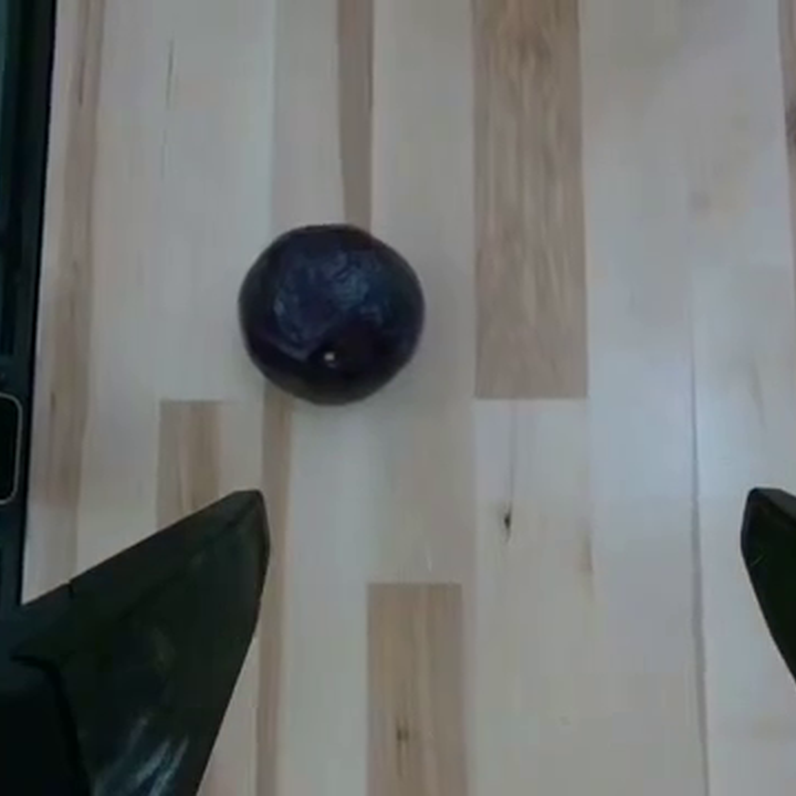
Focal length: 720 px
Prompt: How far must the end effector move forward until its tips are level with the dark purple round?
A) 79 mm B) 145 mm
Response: B

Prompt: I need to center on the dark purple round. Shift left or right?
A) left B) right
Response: A

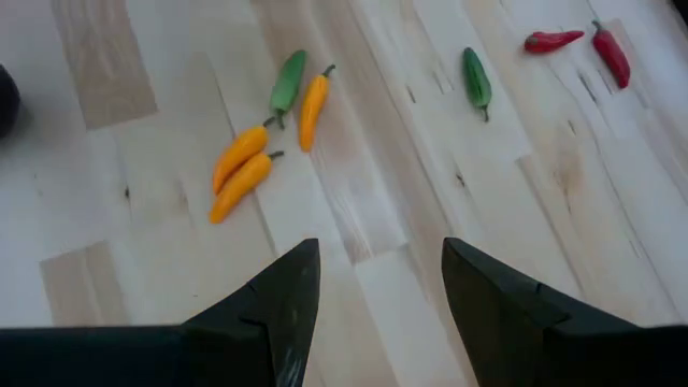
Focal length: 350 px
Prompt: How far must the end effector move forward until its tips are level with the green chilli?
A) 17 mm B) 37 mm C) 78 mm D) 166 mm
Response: D

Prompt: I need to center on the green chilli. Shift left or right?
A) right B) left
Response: B

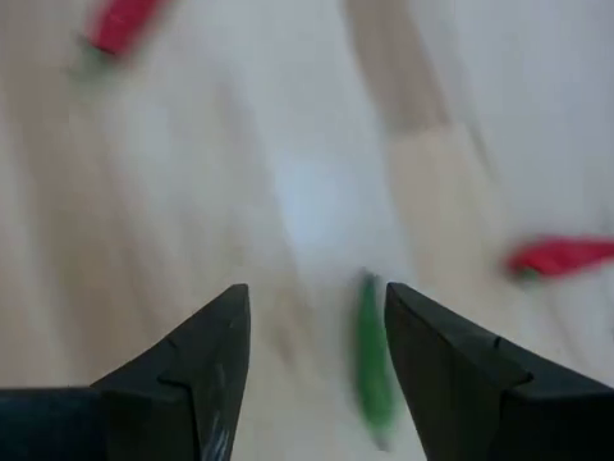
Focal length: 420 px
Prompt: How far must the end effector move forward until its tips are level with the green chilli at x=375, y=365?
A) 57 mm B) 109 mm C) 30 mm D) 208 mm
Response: C

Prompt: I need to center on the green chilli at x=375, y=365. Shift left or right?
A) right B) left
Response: A

